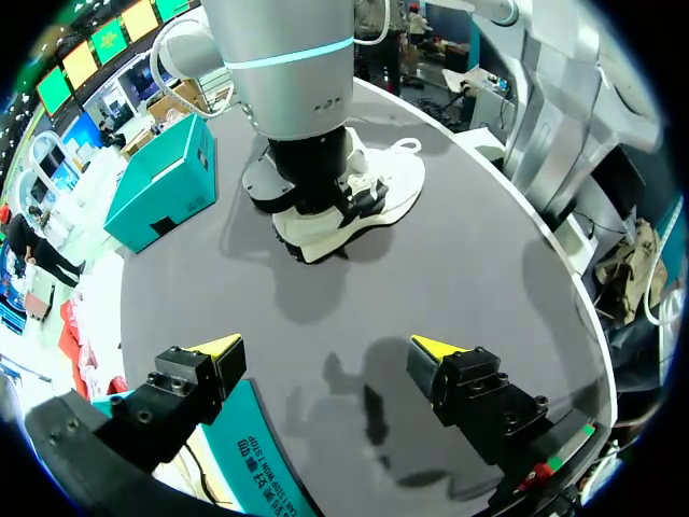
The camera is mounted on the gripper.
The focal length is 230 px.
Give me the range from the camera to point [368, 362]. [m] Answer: Roughly 0.286 metres from the viewpoint.
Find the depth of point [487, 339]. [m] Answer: The depth is 0.269 metres.
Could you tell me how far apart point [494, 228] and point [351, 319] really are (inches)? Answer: That's roughly 12.3 inches.
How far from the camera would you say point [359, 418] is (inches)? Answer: Approximately 9.8 inches.
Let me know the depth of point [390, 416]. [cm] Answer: I'd estimate 24.5 centimetres.
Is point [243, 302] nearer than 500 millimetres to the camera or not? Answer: Yes.
